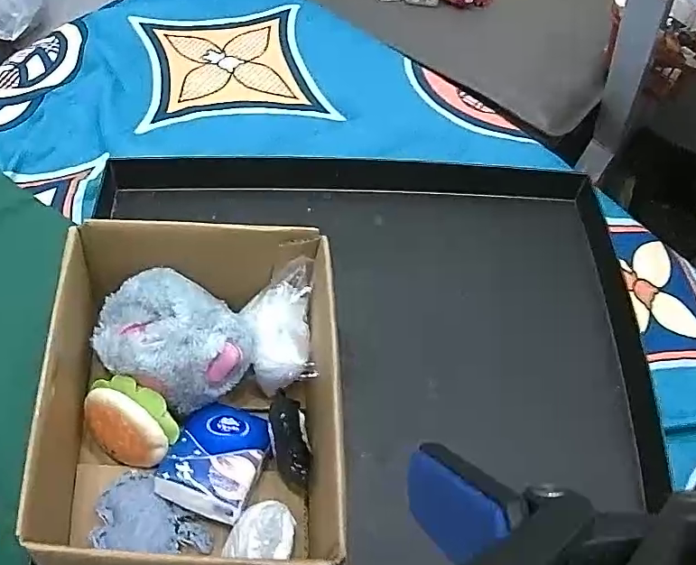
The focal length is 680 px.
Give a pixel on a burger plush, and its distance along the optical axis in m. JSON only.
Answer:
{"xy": [126, 419], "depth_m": 0.368}

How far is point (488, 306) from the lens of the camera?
1.707 feet

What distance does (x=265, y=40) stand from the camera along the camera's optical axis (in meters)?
0.681

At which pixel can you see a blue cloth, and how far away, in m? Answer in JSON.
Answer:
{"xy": [135, 514], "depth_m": 0.355}

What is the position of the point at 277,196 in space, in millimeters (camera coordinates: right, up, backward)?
(-58, 72, -555)

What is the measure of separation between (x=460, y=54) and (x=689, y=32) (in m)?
0.354

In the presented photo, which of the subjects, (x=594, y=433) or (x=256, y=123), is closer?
(x=594, y=433)

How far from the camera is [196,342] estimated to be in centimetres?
37.3

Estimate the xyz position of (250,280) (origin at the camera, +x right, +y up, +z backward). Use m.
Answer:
(-0.063, 0.001, -0.430)

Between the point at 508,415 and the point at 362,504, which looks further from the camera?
the point at 508,415

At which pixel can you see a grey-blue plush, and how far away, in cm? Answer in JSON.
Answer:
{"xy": [171, 338], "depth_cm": 36.9}

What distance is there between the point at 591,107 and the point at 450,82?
0.617 ft

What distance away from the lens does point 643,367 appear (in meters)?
0.479

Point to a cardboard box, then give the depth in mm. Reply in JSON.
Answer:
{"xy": [50, 392], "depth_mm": 318}

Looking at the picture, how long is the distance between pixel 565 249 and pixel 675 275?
11.9cm

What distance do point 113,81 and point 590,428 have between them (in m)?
0.528

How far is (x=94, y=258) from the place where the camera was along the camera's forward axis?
401 mm

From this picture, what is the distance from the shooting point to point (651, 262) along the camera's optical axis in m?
0.574

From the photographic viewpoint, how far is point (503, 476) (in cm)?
44.2

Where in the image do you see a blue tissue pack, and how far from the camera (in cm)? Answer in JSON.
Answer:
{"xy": [217, 464], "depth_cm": 36.8}

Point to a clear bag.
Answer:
(284, 319)

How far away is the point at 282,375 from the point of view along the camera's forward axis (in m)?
0.399

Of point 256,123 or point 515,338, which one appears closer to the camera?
point 515,338
